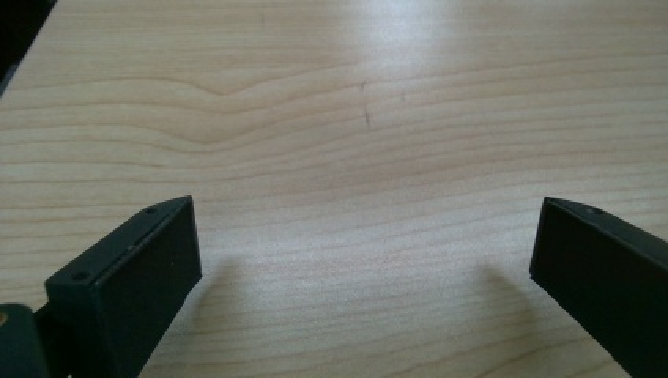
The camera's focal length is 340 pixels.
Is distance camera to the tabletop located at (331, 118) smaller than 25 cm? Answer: Yep.
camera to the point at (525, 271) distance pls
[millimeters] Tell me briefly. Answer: The depth of the point at (525, 271) is 103 mm.
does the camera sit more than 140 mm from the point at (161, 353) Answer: Nope.
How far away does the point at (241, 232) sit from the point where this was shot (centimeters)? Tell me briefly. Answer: The z-distance from the camera to the point at (241, 232) is 11.0 cm.
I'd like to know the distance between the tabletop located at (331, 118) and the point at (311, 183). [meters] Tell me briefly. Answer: The distance separating the tabletop located at (331, 118) and the point at (311, 183) is roughly 0.029 m.
